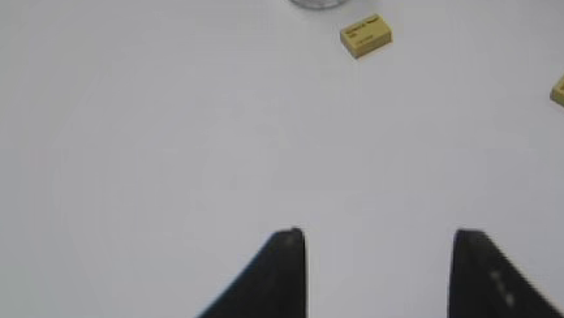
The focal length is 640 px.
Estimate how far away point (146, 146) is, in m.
0.412
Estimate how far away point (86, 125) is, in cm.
42.4
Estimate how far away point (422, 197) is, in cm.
38.3
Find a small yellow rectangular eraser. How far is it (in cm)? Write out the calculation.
Position in the image: (369, 33)
Edges: (345, 45), (387, 25)
Apparent size = √((387 - 345)² + (45 - 25)²) = 47 px
Physical size ≈ 3.4 cm
Depth = focal length × physical size / apparent size = 640 × 3.4 / 47 = 46.3 cm
